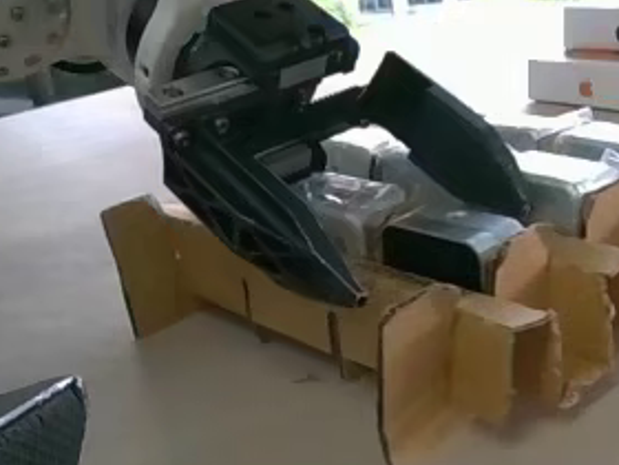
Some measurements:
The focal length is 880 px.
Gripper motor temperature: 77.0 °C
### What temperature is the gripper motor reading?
77.0 °C

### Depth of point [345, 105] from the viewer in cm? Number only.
29.8

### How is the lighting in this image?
Bright at the back, overexposed in places

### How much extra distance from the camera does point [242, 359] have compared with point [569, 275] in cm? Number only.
5.3

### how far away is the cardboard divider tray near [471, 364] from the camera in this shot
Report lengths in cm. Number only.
23.5

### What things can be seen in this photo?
A robot arm with a black gripper, a cardboard divider, several plastic-wrapped items, white boxes and a pale table are in view.

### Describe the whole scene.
A robot arm with a black two-fingered gripper reaches over a cardboard divider on a pale table. Several silvery items with rounded corners, some in clear plastic, sit in and around the divider. White boxes are stacked in the background on the right.

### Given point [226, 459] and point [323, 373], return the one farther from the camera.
point [323, 373]

